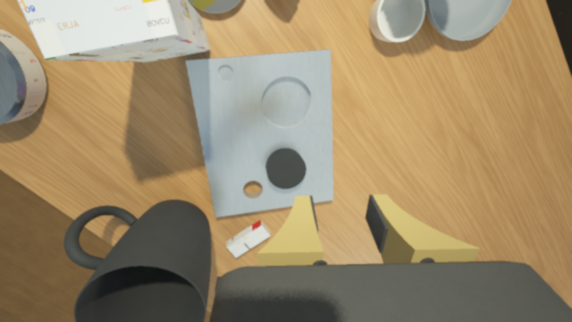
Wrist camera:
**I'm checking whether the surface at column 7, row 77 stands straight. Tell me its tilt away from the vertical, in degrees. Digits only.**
90

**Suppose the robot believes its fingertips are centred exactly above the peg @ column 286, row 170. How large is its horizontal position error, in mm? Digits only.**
44

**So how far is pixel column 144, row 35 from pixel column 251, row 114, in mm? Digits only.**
163

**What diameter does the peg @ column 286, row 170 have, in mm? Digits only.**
44

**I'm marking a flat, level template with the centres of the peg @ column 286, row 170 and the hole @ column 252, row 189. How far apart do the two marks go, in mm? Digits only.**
46

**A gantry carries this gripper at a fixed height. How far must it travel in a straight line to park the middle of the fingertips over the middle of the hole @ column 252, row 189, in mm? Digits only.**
80

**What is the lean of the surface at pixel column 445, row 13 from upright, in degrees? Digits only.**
90

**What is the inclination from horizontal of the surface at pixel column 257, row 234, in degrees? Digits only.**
1

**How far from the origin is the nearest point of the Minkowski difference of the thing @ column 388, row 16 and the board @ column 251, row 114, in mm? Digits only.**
49

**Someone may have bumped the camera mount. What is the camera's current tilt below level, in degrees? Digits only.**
69

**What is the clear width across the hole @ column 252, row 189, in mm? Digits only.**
23

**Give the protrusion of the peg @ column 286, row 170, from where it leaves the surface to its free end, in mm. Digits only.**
15

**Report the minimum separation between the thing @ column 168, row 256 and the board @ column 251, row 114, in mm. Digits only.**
11

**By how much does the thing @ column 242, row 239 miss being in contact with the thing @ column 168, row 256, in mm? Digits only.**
21

